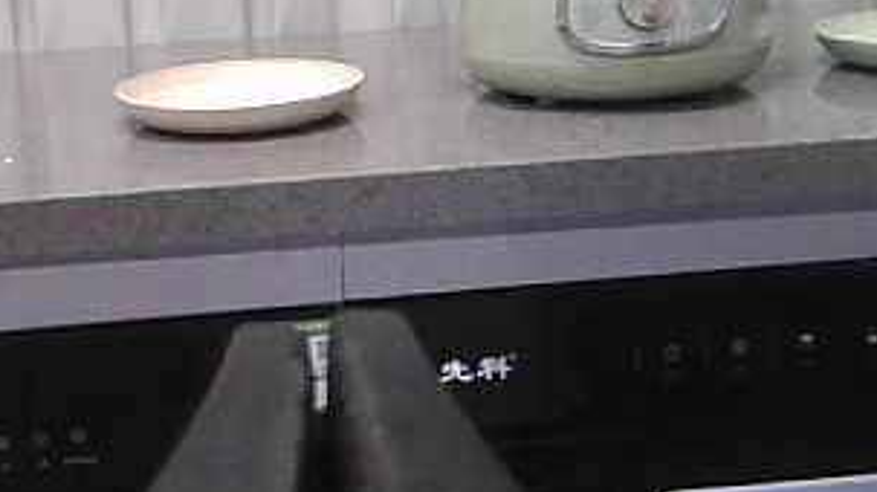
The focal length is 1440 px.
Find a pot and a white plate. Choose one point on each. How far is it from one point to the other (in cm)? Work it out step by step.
Pot: pixel (612, 13), depth ≈ 102.8 cm
White plate: pixel (186, 114), depth ≈ 103.9 cm
Gap across the image ≈ 31.3 cm
Depth gap = 103.9 - 102.8 = 1.1 cm
Total distance = √(gap across the image² + depth gap²) = √(31.3² + 1.1²) = 31.3 cm
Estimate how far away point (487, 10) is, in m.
1.097
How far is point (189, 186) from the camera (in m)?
0.925
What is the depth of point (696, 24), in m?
1.032
